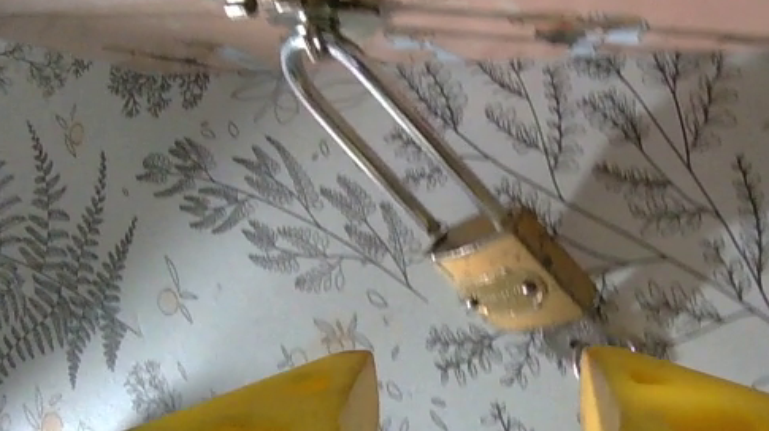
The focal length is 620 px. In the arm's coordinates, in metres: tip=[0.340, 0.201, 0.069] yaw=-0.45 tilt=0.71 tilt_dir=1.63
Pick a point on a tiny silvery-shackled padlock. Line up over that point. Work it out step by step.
Tiny silvery-shackled padlock: at (506, 266)
Where the gripper would land: (553, 339)
Error right in the picture ≈ -0.006 m
Error up in the picture ≈ 0.016 m
Picture right, in the arm's axes = (cos(yaw), sin(yaw)) = (cos(-0.45), sin(-0.45)) = (0.900, -0.435)
Picture up, in the arm's axes = (-sin(yaw), cos(yaw)) = (0.435, 0.900)
Move = error right × picture right + error up × picture up = -0.006 × (0.900, -0.435) + 0.016 × (0.435, 0.900) = (0.002, 0.017) m
New position = tip + move = (0.340, 0.201) + (0.002, 0.017) = (0.342, 0.218) m
Distance to move = √(0.002² + 0.017²) = 0.017 m
Lined up before moving (within 0.02 m)? 0.017 < 0.02, so yes
